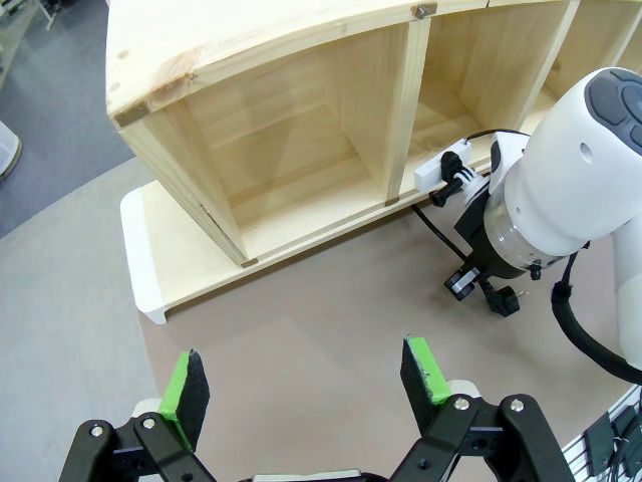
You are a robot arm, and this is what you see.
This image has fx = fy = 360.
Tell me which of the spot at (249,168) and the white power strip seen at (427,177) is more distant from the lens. Probably the spot at (249,168).
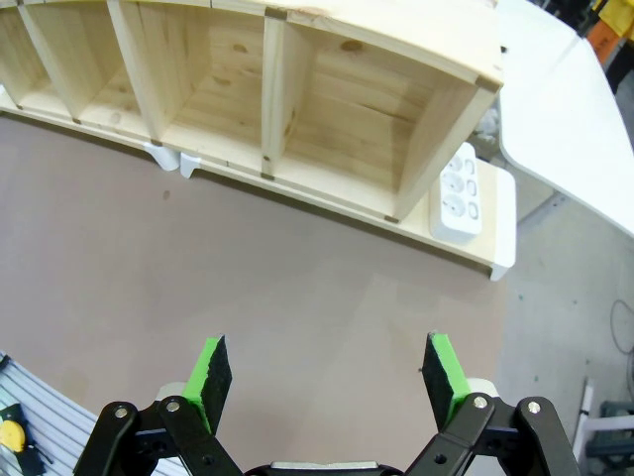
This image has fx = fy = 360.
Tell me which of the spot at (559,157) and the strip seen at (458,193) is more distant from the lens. Probably the spot at (559,157).
